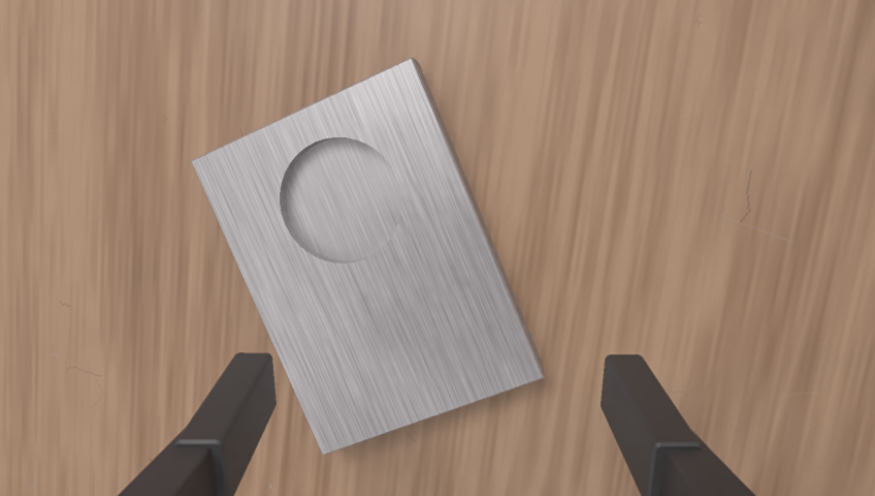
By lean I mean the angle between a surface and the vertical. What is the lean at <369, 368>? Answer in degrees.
90°
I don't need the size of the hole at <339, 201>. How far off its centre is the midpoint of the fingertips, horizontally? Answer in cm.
5.2 cm
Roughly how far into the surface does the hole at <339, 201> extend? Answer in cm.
0.5 cm
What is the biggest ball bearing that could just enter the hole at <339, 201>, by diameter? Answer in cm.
3.7 cm
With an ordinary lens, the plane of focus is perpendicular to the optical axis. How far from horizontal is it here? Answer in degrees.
11°
